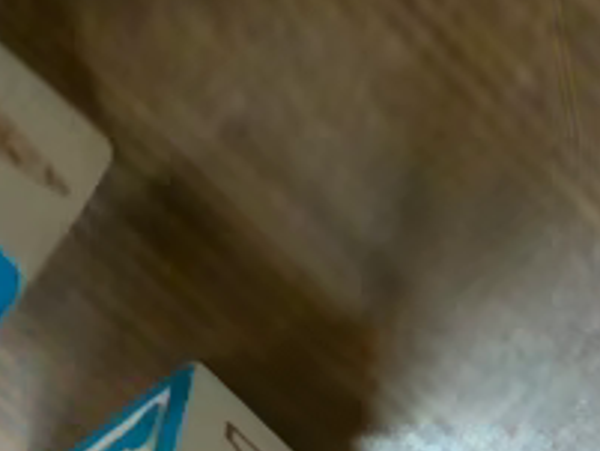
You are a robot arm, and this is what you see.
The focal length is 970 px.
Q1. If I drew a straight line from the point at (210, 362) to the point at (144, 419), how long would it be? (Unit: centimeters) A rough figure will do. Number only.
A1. 1

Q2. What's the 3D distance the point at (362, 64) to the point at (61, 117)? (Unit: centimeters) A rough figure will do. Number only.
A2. 3

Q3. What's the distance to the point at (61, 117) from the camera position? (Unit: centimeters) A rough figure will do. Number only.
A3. 9

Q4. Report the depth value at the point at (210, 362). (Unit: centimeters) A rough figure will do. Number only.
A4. 11

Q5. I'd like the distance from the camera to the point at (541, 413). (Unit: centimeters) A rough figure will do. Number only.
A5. 11

